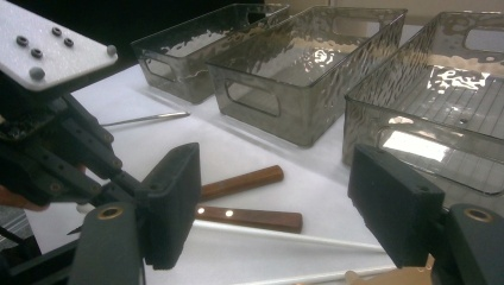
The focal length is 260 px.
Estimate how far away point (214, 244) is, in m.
0.21
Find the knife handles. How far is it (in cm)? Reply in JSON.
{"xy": [250, 217], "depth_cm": 21.6}
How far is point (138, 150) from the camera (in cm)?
33.0
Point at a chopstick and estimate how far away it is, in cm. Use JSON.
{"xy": [297, 238], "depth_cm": 20.7}
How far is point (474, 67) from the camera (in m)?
0.35
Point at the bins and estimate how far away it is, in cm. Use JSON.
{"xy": [297, 71], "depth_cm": 43.5}
